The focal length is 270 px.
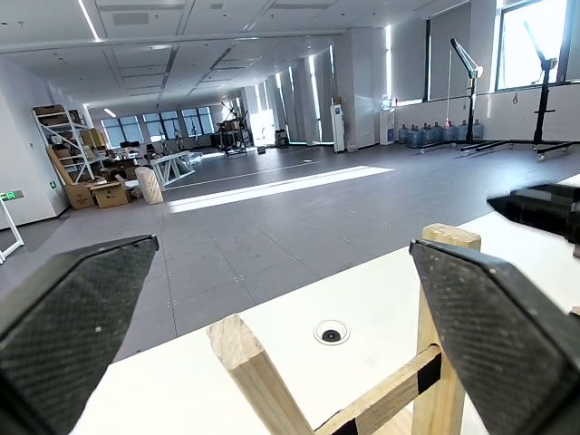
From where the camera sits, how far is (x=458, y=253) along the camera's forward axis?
0.236 ft

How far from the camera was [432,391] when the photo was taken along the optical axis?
0.217 m

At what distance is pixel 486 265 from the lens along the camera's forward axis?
0.206 feet

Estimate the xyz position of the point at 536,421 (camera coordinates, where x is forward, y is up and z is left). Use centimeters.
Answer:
(4.7, -3.3, -4.3)

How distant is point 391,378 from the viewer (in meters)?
0.195

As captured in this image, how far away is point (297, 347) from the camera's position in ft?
1.402

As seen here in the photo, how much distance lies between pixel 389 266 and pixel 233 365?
538 millimetres

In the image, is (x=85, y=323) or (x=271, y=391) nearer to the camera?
(x=85, y=323)

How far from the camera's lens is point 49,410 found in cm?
5.0

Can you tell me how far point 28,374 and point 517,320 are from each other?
0.292 ft

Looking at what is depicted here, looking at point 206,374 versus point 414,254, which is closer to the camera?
point 414,254

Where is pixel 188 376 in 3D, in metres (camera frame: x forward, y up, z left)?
(0.404, -0.212, 0.149)

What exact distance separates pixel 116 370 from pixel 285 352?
266 mm

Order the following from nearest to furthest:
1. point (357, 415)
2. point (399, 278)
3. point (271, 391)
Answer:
point (271, 391) < point (357, 415) < point (399, 278)

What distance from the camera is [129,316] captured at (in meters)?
0.081

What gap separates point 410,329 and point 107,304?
454 mm

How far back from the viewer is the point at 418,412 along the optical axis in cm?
23.3

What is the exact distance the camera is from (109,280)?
0.072m

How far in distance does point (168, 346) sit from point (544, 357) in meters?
0.516

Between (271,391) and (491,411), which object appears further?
(271,391)

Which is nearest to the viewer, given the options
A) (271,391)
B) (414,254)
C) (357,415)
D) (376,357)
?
(414,254)

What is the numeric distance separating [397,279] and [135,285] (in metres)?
0.545

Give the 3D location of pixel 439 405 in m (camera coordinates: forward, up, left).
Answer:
(0.215, -0.136, -0.118)
